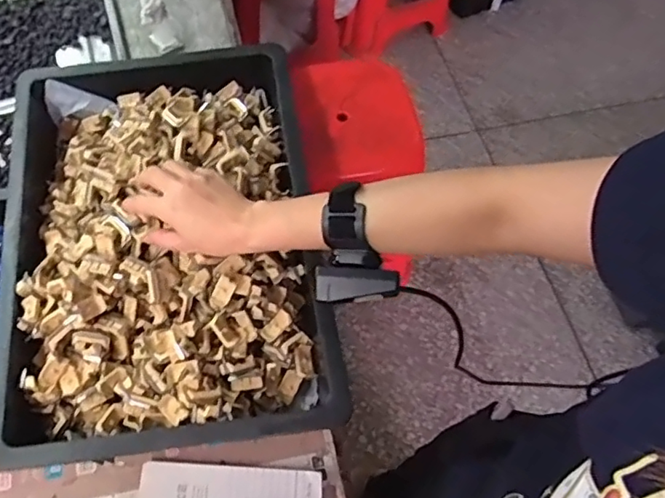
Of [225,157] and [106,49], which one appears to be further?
[106,49]

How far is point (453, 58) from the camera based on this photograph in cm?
217.4

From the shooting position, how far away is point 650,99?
7.350 ft

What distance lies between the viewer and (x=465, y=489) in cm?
44.5

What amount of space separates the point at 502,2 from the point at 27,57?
1.912 metres

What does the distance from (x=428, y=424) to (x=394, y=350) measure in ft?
0.682

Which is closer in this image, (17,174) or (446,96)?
(17,174)

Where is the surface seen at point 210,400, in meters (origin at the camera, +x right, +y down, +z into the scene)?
(-0.108, 0.134, 0.484)

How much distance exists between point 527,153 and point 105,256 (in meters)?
1.670

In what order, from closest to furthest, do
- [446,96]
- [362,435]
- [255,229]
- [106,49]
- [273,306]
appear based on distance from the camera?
1. [255,229]
2. [273,306]
3. [106,49]
4. [362,435]
5. [446,96]

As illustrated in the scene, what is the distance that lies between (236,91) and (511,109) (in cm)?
159.3

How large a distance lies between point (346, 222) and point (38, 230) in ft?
1.142

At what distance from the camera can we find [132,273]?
20.62 inches

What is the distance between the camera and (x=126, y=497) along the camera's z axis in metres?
0.605

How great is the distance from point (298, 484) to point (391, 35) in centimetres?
180.4

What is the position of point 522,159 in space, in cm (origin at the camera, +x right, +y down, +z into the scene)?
(60.9, -28.8, 192.3)

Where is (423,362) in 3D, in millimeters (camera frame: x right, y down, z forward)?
(242, 307, 1543)

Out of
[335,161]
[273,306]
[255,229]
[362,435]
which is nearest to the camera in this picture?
[255,229]

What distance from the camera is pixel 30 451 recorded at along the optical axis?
0.448 m

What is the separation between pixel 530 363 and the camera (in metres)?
1.565

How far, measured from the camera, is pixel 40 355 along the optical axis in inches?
20.57

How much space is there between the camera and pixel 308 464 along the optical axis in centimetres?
63.7

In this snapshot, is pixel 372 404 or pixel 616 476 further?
pixel 372 404
